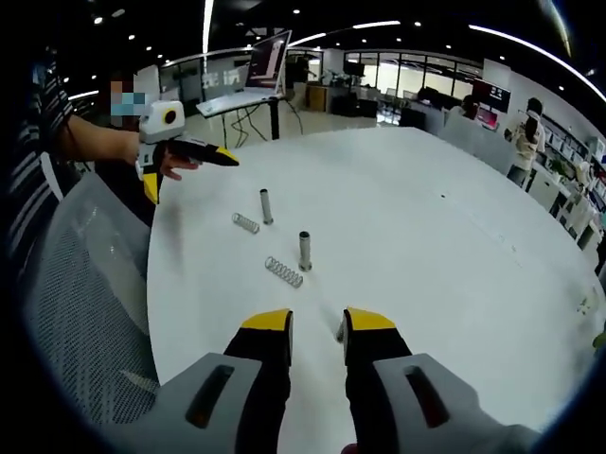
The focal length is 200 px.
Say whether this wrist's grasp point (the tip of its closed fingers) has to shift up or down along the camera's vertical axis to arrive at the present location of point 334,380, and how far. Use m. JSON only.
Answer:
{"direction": "down", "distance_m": 0.085}

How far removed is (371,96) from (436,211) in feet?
17.805

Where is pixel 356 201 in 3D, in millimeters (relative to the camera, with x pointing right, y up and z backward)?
(84, 40, -361)

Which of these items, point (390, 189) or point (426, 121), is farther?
point (426, 121)

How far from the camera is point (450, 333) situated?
0.551ft

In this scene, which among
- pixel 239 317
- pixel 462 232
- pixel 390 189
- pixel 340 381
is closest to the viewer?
pixel 340 381

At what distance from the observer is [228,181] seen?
419 mm

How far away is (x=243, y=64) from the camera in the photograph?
12.843ft

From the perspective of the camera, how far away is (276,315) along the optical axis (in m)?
0.098

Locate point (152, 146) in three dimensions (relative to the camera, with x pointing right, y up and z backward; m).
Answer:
(-0.223, 0.110, -0.202)

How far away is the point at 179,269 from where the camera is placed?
0.234 m

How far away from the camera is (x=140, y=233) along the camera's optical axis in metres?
0.268

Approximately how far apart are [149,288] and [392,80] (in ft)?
19.685

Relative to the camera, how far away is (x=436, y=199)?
1.250ft

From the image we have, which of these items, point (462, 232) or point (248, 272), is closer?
point (248, 272)

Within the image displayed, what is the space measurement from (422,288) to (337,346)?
0.133 meters

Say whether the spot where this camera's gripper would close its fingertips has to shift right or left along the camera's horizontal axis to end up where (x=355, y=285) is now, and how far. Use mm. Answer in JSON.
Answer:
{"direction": "right", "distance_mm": 50}

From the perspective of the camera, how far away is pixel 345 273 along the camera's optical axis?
242mm

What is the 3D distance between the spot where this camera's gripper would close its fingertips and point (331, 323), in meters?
0.082

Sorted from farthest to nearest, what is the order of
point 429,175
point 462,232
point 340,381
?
point 429,175 > point 462,232 > point 340,381

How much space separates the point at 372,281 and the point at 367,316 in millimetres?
150

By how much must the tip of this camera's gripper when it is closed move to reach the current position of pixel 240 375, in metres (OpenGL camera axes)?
(-0.028, 0.010, 0.075)

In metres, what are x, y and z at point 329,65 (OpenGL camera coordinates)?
(0.515, 4.484, -4.369)

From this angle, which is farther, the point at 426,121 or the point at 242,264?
the point at 426,121

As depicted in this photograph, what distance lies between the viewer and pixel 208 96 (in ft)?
13.156

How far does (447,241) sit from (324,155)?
1.247 ft

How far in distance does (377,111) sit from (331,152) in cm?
517.4
